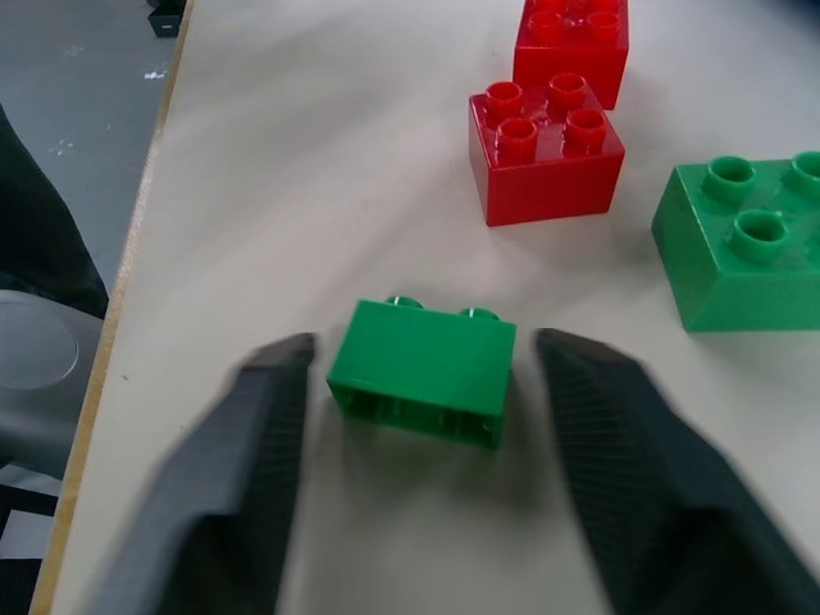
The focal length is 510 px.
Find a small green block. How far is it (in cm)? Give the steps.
Pixel: (423, 372)
Endpoints: (339, 346), (508, 384)
Size in pixels = sqrt((508 - 339)^2 + (384 - 346)^2) = 173 px
Actual size ≈ 3.1 cm
Depth = focal length * actual size / size in pixels = 510 * 3.1 / 173 = 9.1 cm
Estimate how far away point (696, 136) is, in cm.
13.9
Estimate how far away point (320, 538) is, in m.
0.089
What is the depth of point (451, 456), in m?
0.095
